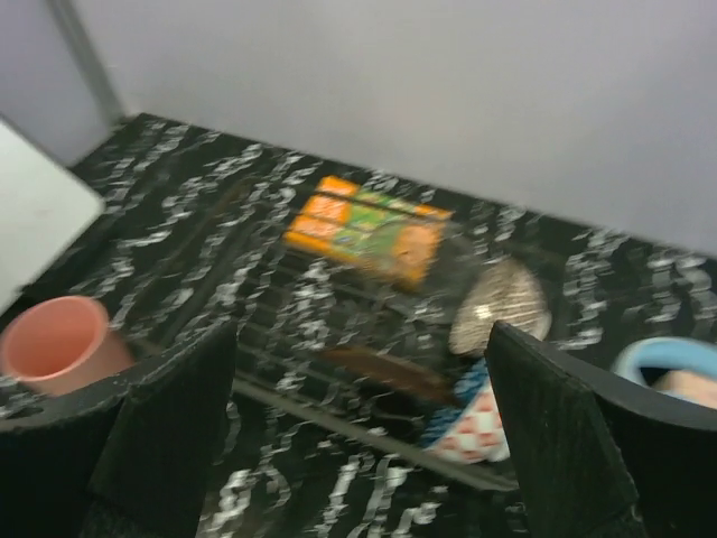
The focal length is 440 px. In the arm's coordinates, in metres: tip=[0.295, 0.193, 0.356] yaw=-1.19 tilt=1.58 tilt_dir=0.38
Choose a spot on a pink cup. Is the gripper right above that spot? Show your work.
Pink cup: at (61, 346)
Spot straight below the gripper: (369, 532)
Gap right in the picture ~ -0.305 m
Gap up in the picture ~ 0.146 m
Picture right, in the arm's axes = (cos(yaw), sin(yaw)) = (cos(-1.19), sin(-1.19)) = (0.372, -0.928)
Picture up, in the arm's axes = (-sin(yaw), cos(yaw)) = (0.928, 0.372)
Move = gap right * picture right + gap up * picture up = -0.305 * (0.372, -0.928) + 0.146 * (0.928, 0.372) = (0.022, 0.337) m
Goal = tip + move = (0.295, 0.193) + (0.022, 0.337) = (0.317, 0.530) m
Distance to move = sqrt(0.022**2 + 0.337**2) = 0.338 m
Lined up (within 0.02 m)? 0.338 >= 0.02, so no
